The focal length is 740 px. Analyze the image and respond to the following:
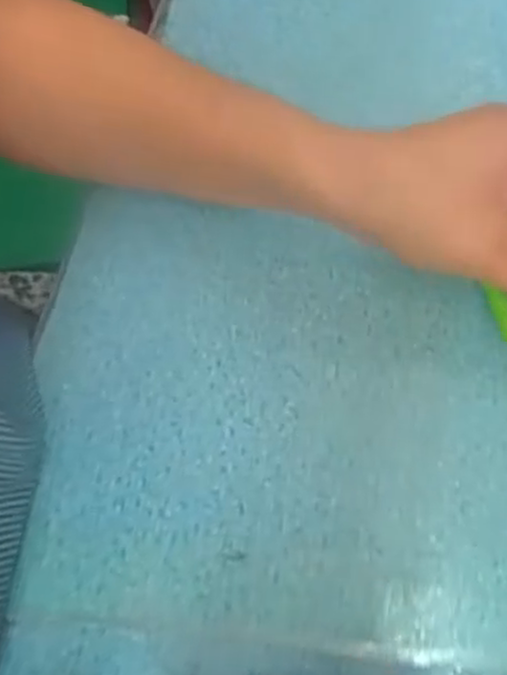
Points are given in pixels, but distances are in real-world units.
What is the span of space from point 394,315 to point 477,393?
0.05 m

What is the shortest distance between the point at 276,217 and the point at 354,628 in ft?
0.62

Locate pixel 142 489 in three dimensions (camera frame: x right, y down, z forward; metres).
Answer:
(-0.045, 0.062, 0.356)

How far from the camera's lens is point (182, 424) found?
361 mm

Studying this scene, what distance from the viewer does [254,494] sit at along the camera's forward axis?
0.35 m

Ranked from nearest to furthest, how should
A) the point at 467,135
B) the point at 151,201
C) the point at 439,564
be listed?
1. the point at 467,135
2. the point at 439,564
3. the point at 151,201

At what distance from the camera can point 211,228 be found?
38.3 cm

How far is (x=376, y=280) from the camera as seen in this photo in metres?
0.36

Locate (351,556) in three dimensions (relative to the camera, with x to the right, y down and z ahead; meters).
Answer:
(0.044, 0.088, 0.334)

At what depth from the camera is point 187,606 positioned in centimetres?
34.0

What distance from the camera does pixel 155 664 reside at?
1.105 feet

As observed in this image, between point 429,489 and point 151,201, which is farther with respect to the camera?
point 151,201

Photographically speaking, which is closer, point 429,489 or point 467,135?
point 467,135

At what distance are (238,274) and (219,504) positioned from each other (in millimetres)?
104

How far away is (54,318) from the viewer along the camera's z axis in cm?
38.3

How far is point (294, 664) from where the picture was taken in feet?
1.08

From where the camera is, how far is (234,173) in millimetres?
315

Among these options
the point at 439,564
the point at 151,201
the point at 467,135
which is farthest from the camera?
the point at 151,201

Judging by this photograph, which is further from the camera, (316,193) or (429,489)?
(429,489)

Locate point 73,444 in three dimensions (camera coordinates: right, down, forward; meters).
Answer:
(-0.078, 0.043, 0.368)

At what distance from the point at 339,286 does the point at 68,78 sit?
0.16 metres

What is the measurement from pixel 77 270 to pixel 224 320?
0.08 metres

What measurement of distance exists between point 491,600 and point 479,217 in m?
0.16
